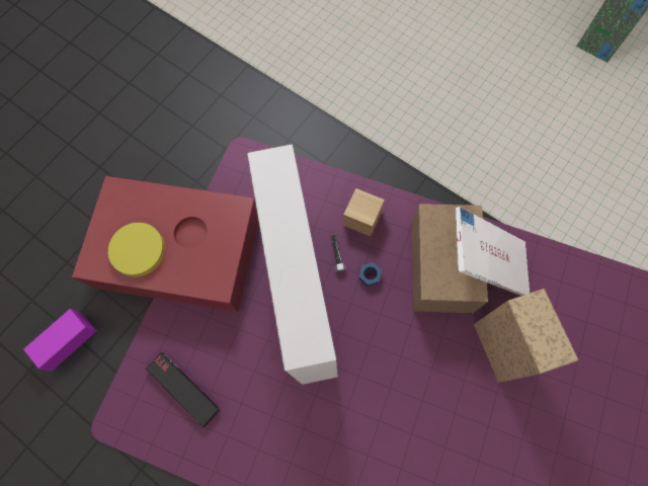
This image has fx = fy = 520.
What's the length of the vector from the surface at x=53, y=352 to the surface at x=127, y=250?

About 11.3 cm.

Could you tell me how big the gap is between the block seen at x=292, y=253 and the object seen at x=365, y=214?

About 3.6 cm.

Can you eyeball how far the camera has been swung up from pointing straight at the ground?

About 19°.

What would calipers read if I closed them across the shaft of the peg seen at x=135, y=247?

About 4.9 cm.

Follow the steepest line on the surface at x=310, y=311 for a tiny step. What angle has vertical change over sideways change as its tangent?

About 0°.

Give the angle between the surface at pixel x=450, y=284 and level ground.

About 0°.

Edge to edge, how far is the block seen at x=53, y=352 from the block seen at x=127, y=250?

About 2.6 cm.

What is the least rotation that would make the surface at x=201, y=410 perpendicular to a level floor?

About 90°.

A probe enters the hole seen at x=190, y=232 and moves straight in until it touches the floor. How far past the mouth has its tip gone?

About 0.7 cm.

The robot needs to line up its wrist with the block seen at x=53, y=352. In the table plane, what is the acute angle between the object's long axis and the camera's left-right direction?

About 45°.

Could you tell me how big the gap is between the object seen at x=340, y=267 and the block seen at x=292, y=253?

About 1.8 cm.

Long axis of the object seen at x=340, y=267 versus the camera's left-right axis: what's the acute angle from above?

About 79°.

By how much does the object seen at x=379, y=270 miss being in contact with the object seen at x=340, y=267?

About 1.4 cm.

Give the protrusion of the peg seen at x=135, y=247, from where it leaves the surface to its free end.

About 0.9 cm.

